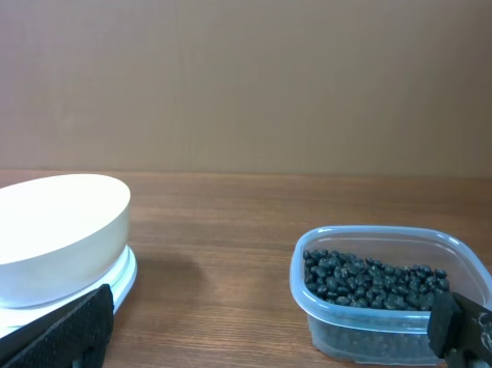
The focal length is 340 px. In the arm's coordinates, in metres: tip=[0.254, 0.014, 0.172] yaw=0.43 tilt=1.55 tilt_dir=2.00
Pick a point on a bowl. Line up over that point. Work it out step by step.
Bowl: at (38, 232)
Going straight down, the gripper lands: below the picture
Offset right in the picture ≈ -0.273 m
Offset up in the picture ≈ 0.244 m
Picture right, in the arm's axes = (cos(yaw), sin(yaw)) = (cos(0.43), sin(0.43)) = (0.909, 0.417)
Picture up, in the arm's axes = (-sin(yaw), cos(yaw)) = (-0.417, 0.909)
Move = offset right × picture right + offset up × picture up = -0.273 × (0.909, 0.417) + 0.244 × (-0.417, 0.909) = (-0.350, 0.108) m
Target = tip + move = (0.254, 0.014) + (-0.350, 0.108) = (-0.096, 0.122) m
Length of the move = √((-0.350)² + 0.108²) = 0.366 m
Lined up before moving (within 0.02 m)? 0.366 ≥ 0.02, so no
